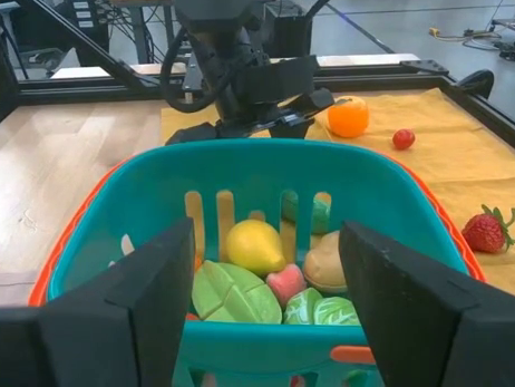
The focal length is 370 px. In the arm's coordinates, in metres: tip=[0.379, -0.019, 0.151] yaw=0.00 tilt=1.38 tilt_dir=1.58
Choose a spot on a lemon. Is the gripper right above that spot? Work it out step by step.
Lemon: at (253, 243)
Going straight down, the gripper lands: below the image
Offset right in the image ≈ 0.002 m
Offset up in the image ≈ 0.128 m
Image right, in the arm's axes = (cos(yaw), sin(yaw)) = (cos(0.00), sin(0.00)) = (1.000, 0.000)
Image up, in the arm's axes = (-sin(yaw), cos(yaw)) = (0.000, 1.000)
Move = offset right × image right + offset up × image up = 0.002 × (1.000, 0.000) + 0.128 × (0.000, 1.000) = (0.002, 0.128) m
Goal = tip + move = (0.379, -0.019) + (0.002, 0.128) = (0.381, 0.109) m
Distance to move = √(0.002² + 0.128²) = 0.128 m
Lined up (within 0.02 m)? 0.128 ≥ 0.02, so no
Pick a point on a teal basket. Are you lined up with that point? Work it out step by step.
Teal basket: at (246, 354)
Going straight down, the gripper lands: below the image
Offset right in the image ≈ -0.006 m
Offset up in the image ≈ 0.011 m
Image right, in the arm's axes = (cos(yaw), sin(yaw)) = (cos(0.00), sin(0.00)) = (1.000, 0.000)
Image up, in the arm's axes = (-sin(yaw), cos(yaw)) = (0.000, 1.000)
Move = offset right × image right + offset up × image up = -0.006 × (1.000, 0.000) + 0.011 × (0.000, 1.000) = (-0.006, 0.011) m
Goal = tip + move = (0.379, -0.019) + (-0.006, 0.011) = (0.373, -0.008) m
Distance to move = √((-0.006)² + 0.011²) = 0.013 m
Lined up (within 0.02 m)? 0.013 < 0.02, so yes
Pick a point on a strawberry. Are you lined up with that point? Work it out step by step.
Strawberry: at (486, 236)
Going straight down, the gripper lands: below the image
Offset right in the image ≈ 0.200 m
Offset up in the image ≈ 0.152 m
Image right, in the arm's axes = (cos(yaw), sin(yaw)) = (cos(0.00), sin(0.00)) = (1.000, 0.000)
Image up, in the arm's axes = (-sin(yaw), cos(yaw)) = (0.000, 1.000)
Move = offset right × image right + offset up × image up = 0.200 × (1.000, 0.000) + 0.152 × (0.000, 1.000) = (0.200, 0.152) m
Goal = tip + move = (0.379, -0.019) + (0.200, 0.152) = (0.579, 0.133) m
Distance to move = √(0.200² + 0.152²) = 0.251 m
Lined up (within 0.02 m)? 0.251 ≥ 0.02, so no
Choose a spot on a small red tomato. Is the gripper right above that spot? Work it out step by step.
Small red tomato: at (405, 137)
Going straight down, the gripper lands: below the image
Offset right in the image ≈ 0.195 m
Offset up in the image ≈ 0.321 m
Image right, in the arm's axes = (cos(yaw), sin(yaw)) = (cos(0.00), sin(0.00)) = (1.000, 0.000)
Image up, in the arm's axes = (-sin(yaw), cos(yaw)) = (0.000, 1.000)
Move = offset right × image right + offset up × image up = 0.195 × (1.000, 0.000) + 0.321 × (0.000, 1.000) = (0.195, 0.321) m
Goal = tip + move = (0.379, -0.019) + (0.195, 0.321) = (0.574, 0.302) m
Distance to move = √(0.195² + 0.321²) = 0.376 m
Lined up (within 0.02 m)? 0.376 ≥ 0.02, so no
